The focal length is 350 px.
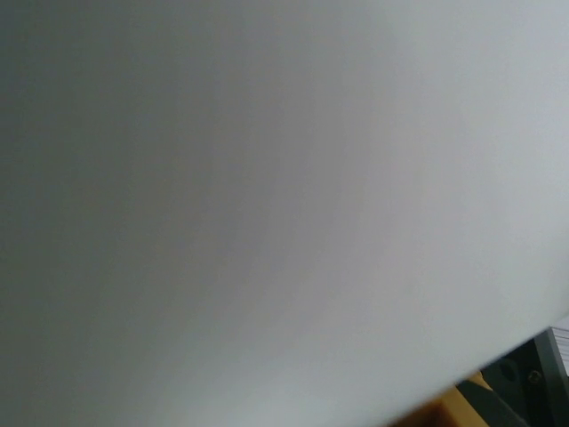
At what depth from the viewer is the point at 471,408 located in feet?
0.178

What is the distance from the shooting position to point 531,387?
11.2 cm

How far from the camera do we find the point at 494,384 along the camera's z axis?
0.363 ft

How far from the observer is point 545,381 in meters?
0.113

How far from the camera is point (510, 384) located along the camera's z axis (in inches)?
4.44

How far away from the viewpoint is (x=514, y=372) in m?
0.115
